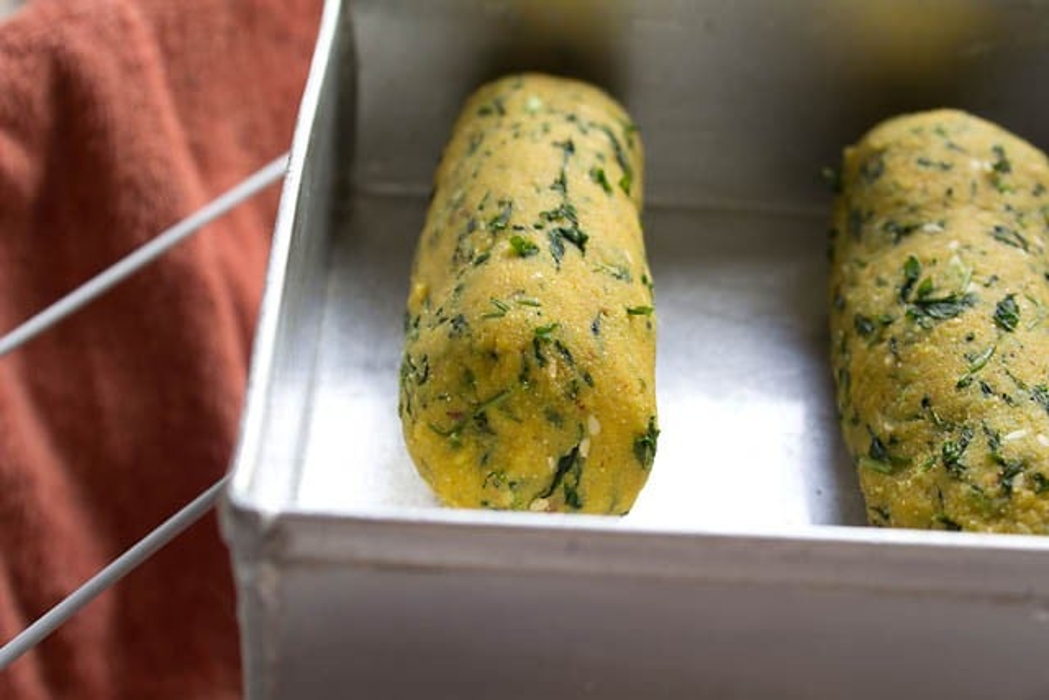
Measured side to side, is the second dough roll at (x=535, y=307) larger than 9.9 cm? Yes or no?

no

